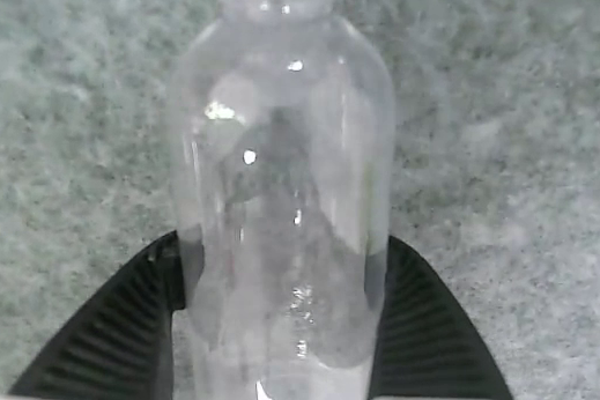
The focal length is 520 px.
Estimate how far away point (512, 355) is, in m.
0.148
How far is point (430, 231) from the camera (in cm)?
13.3
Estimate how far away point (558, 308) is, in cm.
14.2
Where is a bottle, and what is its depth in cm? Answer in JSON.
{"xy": [283, 104], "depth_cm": 11.1}
